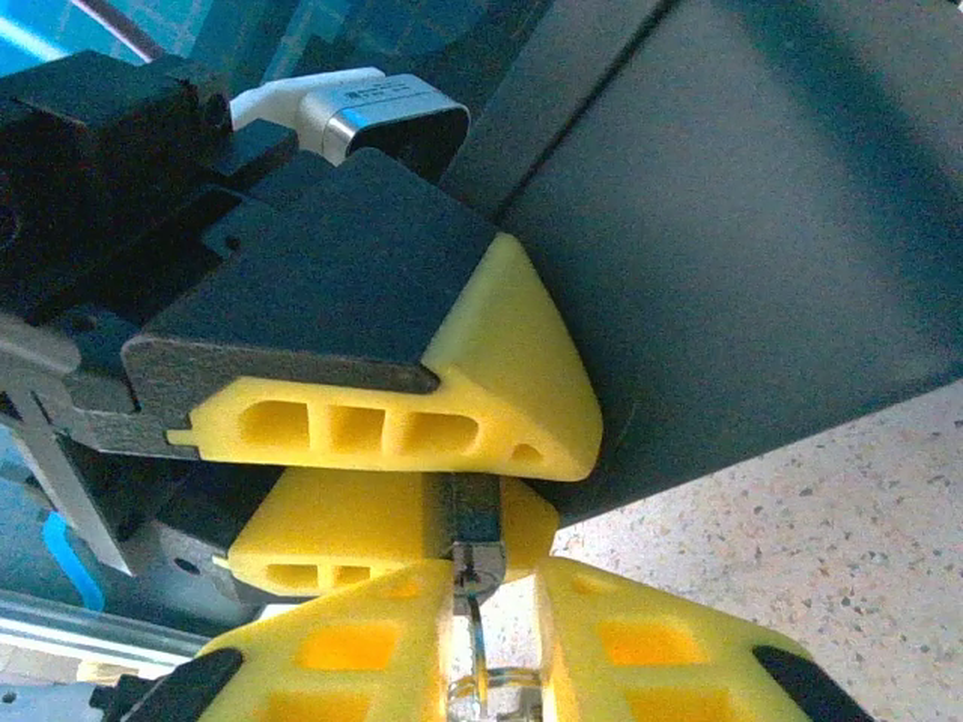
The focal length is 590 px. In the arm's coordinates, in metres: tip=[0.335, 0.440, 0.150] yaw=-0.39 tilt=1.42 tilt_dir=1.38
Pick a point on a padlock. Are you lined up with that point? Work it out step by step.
Padlock: at (476, 519)
Where the gripper would land if it went straight down: (492, 585)
Gap right in the image ≈ 0.006 m, ignoring height (the point only appears left of the landing spot because of the viewpoint)
Gap up in the image ≈ 0.006 m
Image right, in the arm's axes = (cos(yaw), sin(yaw)) = (cos(-0.39), sin(-0.39)) = (0.925, -0.380)
Image up, in the arm's axes = (-sin(yaw), cos(yaw)) = (0.380, 0.925)
Move = gap right × image right + gap up × image up = 0.006 × (0.925, -0.380) + 0.006 × (0.380, 0.925) = (0.008, 0.003) m
Goal = tip + move = (0.335, 0.440) + (0.008, 0.003) = (0.343, 0.443) m
Length of the move = √(0.008² + 0.003²) = 0.009 m
Lined up (within 0.02 m)? 0.009 < 0.02, so yes
